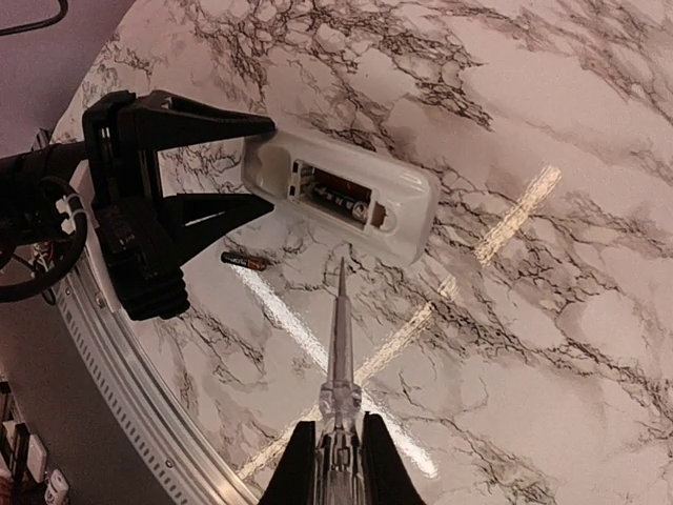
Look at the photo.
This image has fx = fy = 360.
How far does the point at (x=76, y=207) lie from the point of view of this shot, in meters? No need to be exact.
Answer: About 0.12 meters.
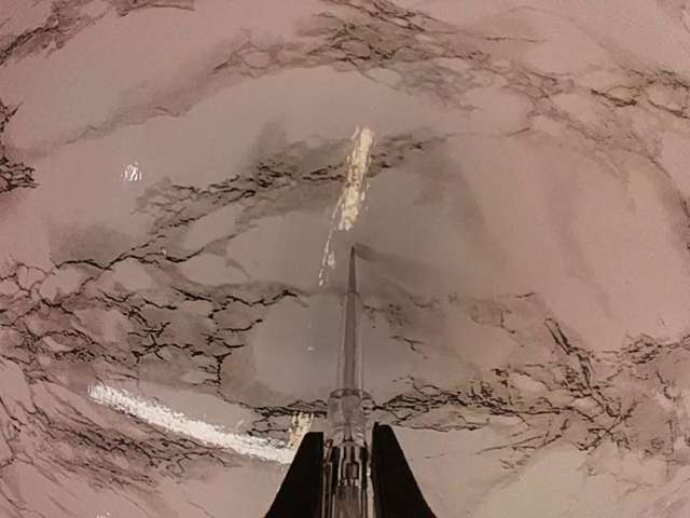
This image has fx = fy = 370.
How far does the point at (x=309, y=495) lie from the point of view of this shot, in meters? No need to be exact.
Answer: About 0.06 meters.
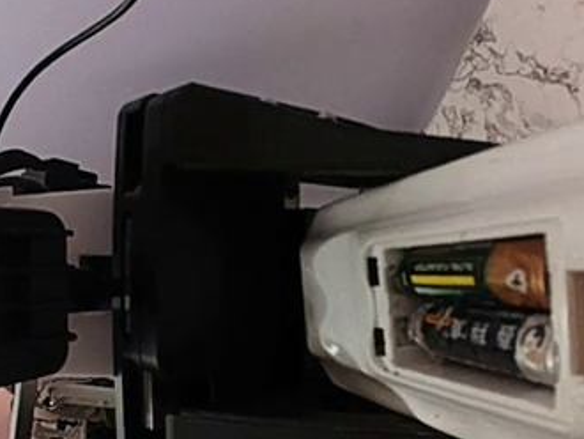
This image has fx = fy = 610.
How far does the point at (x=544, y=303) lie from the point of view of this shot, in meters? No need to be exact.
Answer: About 0.07 meters.
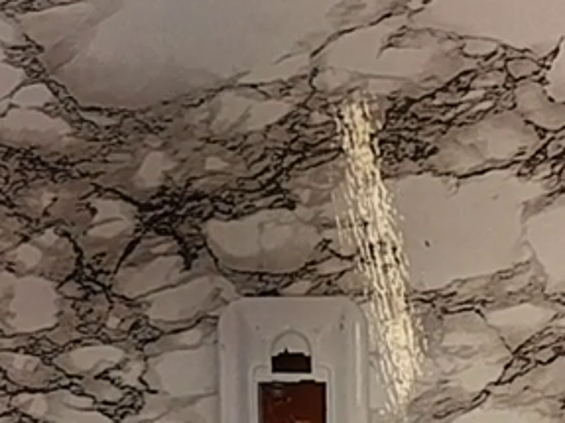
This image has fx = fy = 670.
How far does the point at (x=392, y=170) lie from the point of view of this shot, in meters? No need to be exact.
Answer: About 0.24 meters.
